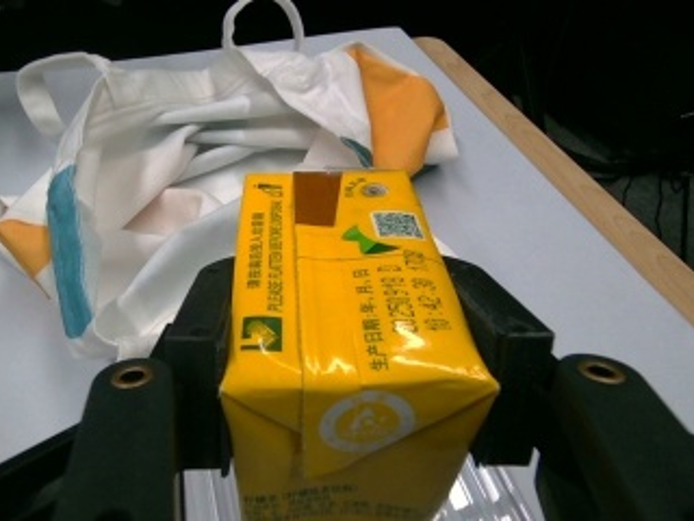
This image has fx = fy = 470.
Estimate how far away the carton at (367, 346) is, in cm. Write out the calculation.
Physical size ~ 3.7 cm
Endpoints: (230, 346), (473, 346)
Size in pixels = 473 - 230 = 243 px
Distance = focal length * physical size / size in pixels = 470 * 3.7 / 243 = 7.2 cm
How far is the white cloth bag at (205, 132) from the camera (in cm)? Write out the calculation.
Physical size ~ 28.1 cm
Endpoints: (10, 259), (342, 45)
Size in pixels = sqrt((342 - 10)**2 + (259 - 45)**2) = 395 px
Distance = focal length * physical size / size in pixels = 470 * 28.1 / 395 = 33.4 cm
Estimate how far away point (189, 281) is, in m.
0.272
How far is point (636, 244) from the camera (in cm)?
38.1
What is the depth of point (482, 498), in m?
0.239
